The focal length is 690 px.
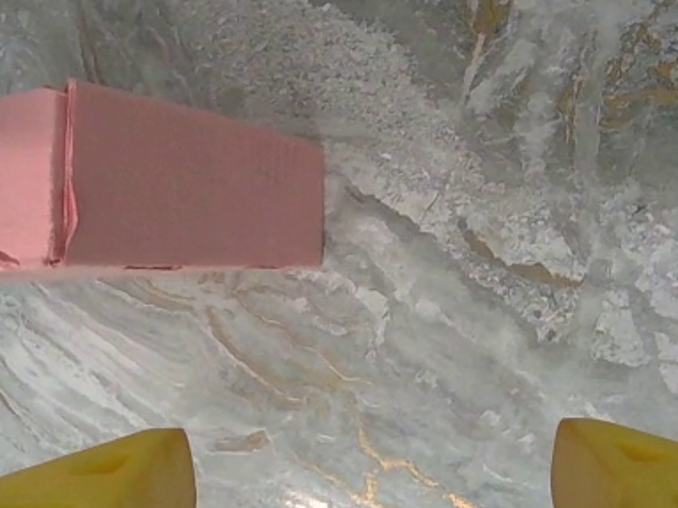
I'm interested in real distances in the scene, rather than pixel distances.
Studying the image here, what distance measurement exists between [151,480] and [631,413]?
14.3 centimetres

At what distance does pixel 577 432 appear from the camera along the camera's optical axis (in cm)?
8.7

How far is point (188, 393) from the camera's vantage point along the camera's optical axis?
26.6cm

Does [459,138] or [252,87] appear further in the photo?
[252,87]

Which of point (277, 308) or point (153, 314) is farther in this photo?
point (153, 314)

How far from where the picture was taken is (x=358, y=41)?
8.94 inches

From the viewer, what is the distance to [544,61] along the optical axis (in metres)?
0.20

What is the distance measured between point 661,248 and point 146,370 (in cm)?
19.4

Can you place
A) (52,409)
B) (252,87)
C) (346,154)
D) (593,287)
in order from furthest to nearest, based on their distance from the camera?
(52,409)
(252,87)
(346,154)
(593,287)

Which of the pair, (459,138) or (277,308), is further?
(277,308)

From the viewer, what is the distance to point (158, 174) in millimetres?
172

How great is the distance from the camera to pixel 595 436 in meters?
0.09

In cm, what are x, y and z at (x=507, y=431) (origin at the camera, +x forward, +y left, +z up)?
(20.2, -4.9, -5.1)

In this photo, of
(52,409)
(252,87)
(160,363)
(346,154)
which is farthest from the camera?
(52,409)

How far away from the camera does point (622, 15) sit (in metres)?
0.18

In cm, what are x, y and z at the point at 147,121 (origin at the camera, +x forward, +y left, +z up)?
(16.8, 4.7, 3.3)

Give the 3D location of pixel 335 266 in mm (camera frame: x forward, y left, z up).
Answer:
(232, 1, -4)

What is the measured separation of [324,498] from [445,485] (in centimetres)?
4.4

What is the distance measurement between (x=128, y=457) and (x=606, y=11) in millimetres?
169

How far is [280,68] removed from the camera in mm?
244

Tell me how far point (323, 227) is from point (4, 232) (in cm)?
10.4

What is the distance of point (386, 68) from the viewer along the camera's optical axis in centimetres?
22.2

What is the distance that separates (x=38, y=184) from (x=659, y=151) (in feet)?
0.51
